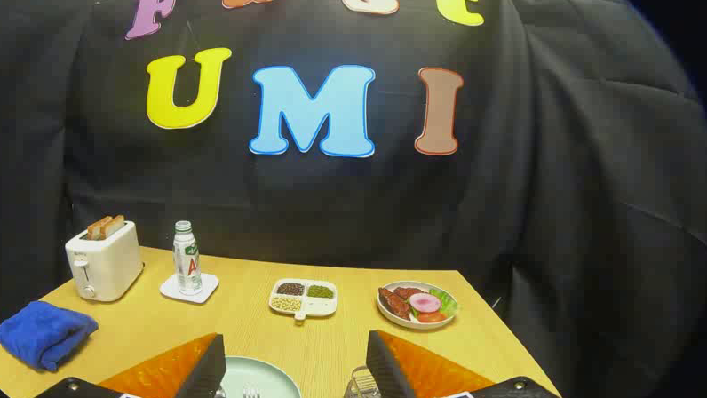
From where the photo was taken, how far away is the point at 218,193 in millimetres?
628

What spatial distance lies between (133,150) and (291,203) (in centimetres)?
45.4

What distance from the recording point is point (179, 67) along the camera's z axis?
0.57 meters

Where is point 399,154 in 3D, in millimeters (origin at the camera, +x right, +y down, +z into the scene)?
(106, -117, 652)

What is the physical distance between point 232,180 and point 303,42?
16.39 inches

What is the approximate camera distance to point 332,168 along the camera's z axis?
2.114 feet

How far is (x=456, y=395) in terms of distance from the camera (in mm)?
64

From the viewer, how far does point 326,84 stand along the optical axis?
0.61 meters

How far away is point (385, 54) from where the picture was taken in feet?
1.99

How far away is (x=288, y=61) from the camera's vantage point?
59.2cm

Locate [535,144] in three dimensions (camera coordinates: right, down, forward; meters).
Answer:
(0.488, -0.172, 0.650)

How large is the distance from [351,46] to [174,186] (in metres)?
0.57

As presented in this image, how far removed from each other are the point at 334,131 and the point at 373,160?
0.11 metres

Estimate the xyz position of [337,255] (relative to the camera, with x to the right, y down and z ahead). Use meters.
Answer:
(-0.037, 0.152, 0.677)

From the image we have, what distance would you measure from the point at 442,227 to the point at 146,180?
76.0 cm

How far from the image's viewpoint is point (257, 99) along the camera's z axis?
0.60 meters

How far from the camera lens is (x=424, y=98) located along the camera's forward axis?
63.1cm

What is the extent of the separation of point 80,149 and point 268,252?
678mm
